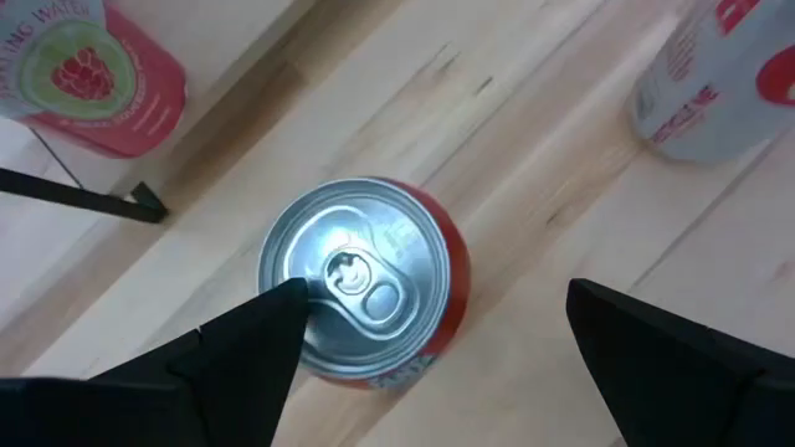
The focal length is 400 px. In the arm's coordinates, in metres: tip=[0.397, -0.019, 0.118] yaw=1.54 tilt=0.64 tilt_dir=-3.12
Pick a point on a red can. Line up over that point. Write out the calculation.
Red can: at (354, 266)
Spot straight below the gripper: (438, 298)
Error right in the picture ≈ -0.022 m
Error up in the picture ≈ 0.007 m
Picture right, in the arm's axes = (cos(yaw), sin(yaw)) = (cos(1.54), sin(1.54)) = (0.031, 1.000)
Picture up, in the arm's axes = (-sin(yaw), cos(yaw)) = (-1.000, 0.031)
Move = error right * picture right + error up * picture up = -0.022 * (0.031, 1.000) + 0.007 * (-1.000, 0.031) = (-0.008, -0.022) m
New position = tip + move = (0.397, -0.019) + (-0.008, -0.022) = (0.389, -0.041) m
Length of the move = sqrt((-0.008)^2 + (-0.022)^2) = 0.023 m
Lined up before moving (within 0.02 m)? 0.023 >= 0.02, so no
